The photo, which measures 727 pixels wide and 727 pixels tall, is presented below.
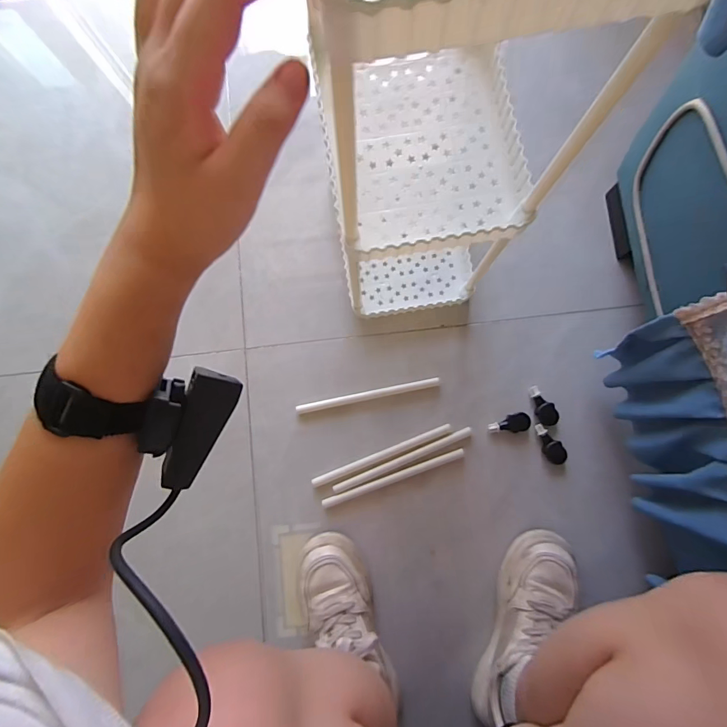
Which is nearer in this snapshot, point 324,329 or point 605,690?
point 605,690

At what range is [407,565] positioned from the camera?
605 millimetres

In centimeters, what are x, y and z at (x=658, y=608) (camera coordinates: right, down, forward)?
(18.6, 15.4, 25.3)

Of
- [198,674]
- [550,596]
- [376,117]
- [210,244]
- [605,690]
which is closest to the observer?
[198,674]

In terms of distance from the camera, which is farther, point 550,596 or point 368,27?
point 550,596

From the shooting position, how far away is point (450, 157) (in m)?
0.440

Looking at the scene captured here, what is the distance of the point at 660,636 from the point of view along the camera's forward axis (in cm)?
24.2

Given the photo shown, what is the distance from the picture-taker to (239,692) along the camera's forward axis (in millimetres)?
210

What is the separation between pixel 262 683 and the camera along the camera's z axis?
222 millimetres

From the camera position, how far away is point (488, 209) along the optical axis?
16.88 inches

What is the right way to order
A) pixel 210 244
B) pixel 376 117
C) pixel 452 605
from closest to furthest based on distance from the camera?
1. pixel 210 244
2. pixel 376 117
3. pixel 452 605

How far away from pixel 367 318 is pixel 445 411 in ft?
0.628

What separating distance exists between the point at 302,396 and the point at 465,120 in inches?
17.14

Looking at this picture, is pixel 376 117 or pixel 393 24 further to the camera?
pixel 376 117

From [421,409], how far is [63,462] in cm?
48.4

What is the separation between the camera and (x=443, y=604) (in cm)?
59.5

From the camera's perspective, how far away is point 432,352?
25.32 inches

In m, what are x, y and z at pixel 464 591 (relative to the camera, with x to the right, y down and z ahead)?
(0.150, 0.337, 0.595)

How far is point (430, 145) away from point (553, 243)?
1.055ft

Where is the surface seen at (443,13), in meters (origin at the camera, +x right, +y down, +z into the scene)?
(0.035, -0.150, 0.173)

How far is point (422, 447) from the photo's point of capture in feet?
2.044

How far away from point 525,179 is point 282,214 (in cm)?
40.5

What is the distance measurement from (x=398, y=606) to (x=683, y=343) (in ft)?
1.682
